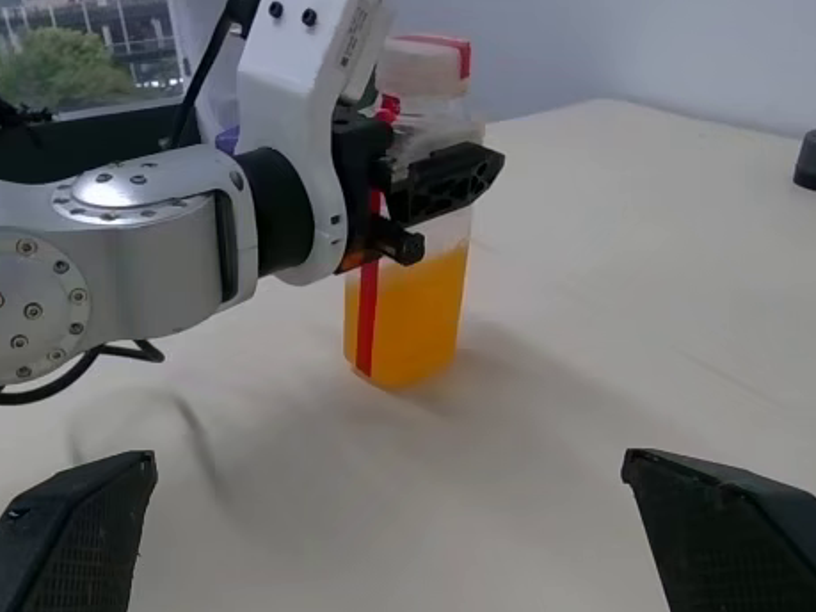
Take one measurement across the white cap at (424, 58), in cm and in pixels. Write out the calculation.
Real size ≈ 2.6 cm
Edges: (423, 97), (425, 37)
Size in the image = √((425 − 423)² + (97 − 37)²) = 60 px
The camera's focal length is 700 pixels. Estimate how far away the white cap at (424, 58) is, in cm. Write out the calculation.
Distance from the camera = focal length × real size / size in the image = 700 × 2.6 / 60 = 30.3 cm
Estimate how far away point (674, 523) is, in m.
0.09
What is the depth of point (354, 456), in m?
0.32
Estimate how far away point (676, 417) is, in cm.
32.5
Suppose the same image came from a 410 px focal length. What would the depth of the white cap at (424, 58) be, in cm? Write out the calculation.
Distance from the camera = focal length × real size / size in the image = 410 × 2.6 / 60 = 17.8 cm
